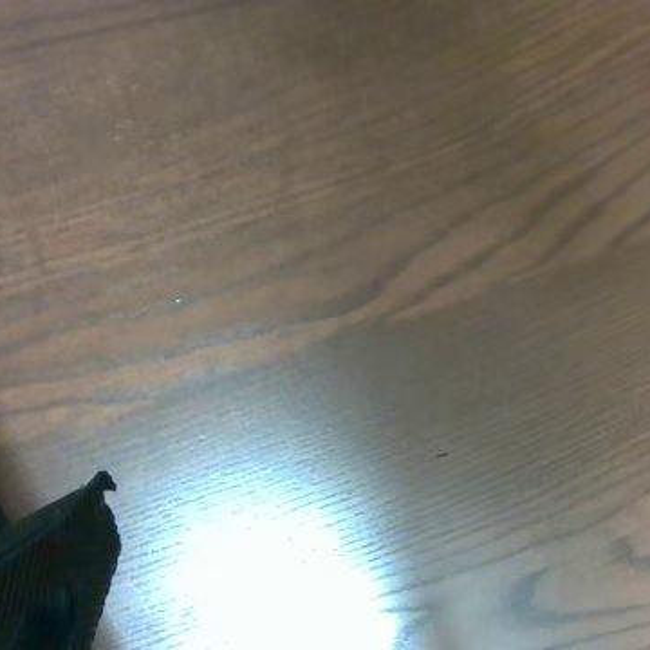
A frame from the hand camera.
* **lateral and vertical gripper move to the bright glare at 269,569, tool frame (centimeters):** 7.3 to the left and 20.7 down
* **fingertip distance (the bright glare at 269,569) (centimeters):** 28.6
